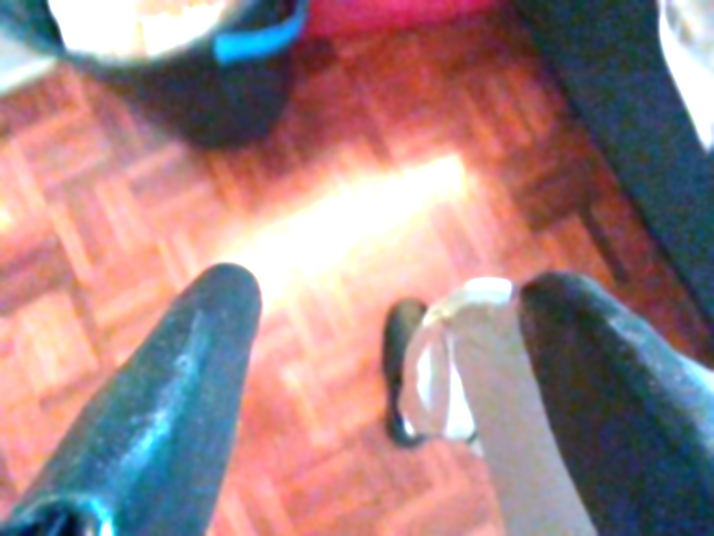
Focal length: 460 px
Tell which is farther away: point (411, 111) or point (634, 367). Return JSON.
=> {"value": "point (411, 111)"}
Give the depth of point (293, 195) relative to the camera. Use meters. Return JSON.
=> {"value_m": 0.661}
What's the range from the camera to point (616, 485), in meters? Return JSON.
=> {"value_m": 0.068}
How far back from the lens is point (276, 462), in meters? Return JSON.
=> {"value_m": 0.630}
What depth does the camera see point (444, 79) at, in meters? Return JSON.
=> {"value_m": 0.677}
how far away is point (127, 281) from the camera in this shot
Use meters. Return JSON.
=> {"value_m": 0.654}
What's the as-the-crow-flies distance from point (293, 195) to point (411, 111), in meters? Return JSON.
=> {"value_m": 0.218}
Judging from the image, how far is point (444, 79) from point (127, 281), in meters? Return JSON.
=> {"value_m": 0.559}
